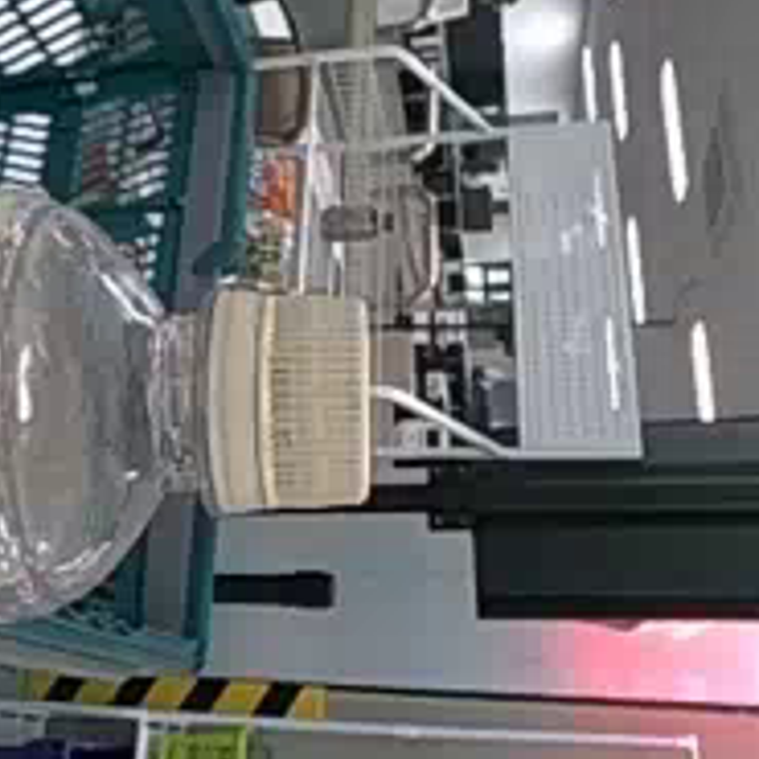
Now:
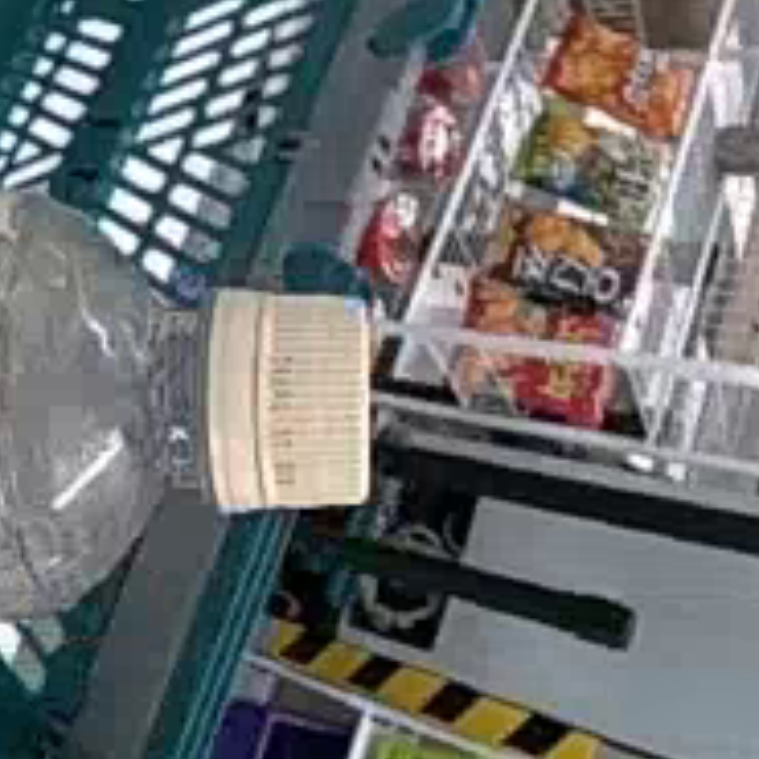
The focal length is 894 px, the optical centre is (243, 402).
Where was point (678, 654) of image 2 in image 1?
[368, 602]
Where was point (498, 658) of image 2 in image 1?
[240, 642]
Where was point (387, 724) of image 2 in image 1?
[160, 725]
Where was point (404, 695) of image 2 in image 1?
[165, 700]
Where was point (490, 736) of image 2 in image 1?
[244, 709]
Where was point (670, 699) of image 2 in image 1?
[370, 638]
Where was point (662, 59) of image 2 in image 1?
[271, 155]
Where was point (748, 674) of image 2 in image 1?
[418, 603]
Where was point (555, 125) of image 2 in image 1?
hidden
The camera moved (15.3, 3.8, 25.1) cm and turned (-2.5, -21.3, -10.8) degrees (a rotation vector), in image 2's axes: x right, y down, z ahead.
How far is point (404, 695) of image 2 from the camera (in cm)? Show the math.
In image 1: (165, 700)
Lens distortion: small
Without the rotation = (165, 700) rotated by (2.5, 21.3, 10.8) degrees = (448, 676)
Shift in x = 448 - 404 = 44 px
Pixels from centre = 448 - 243 = 205 px
Depth = (focal length × move right - pixels from centre × move ahead) / shift = (894 × 15.3 - 205 × 25.1) / 44 = (13678.2 - 5145.5) / 44 = 8532.7 / 44 = 193.9 cm
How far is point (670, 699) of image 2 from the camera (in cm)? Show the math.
In image 1: (370, 638)
Lens distortion: small
Without the rotation = (370, 638) rotated by (2.5, 21.3, 10.8) degrees = (688, 678)
Shift in y = 678 - 699 = -21 px
Pixels from centre = 678 - 402 = 276 px
Depth = (focal length × move down - pixels from centre × move ahead) / shift = (894 × 3.8 - 276 × 25.1) / (-21) = (3397.2 - 6927.6) / (-21) = -3530.4 / (-21) = 168.1 cm
